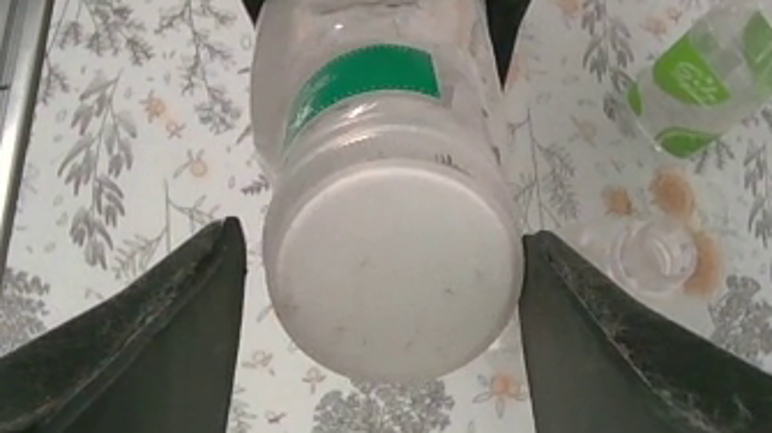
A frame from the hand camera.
(1) Trimming the picture strip by strip from its top, does the wide pale cap at (390,263) survive longer than the translucent green bottle at (717,65)?
Solution: Yes.
(2) To tow the translucent green bottle at (717,65) further from the centre of the photo, which side of it should the rope be tied to, right or left?
Solution: Right.
(3) When pixel columns are numbered from the right, which object has the smaller column index, the translucent green bottle at (717,65) or the wide pale cap at (390,263)?
Solution: The translucent green bottle.
(4) Would the translucent green bottle at (717,65) need a longer hook than the wide pale cap at (390,263) to pull it in to the camera?
Solution: Yes.
(5) Suppose a laser rangefinder on the camera measures both. Which reflection returns sooner, the translucent green bottle at (717,65) or the wide pale cap at (390,263)?
Solution: The wide pale cap.
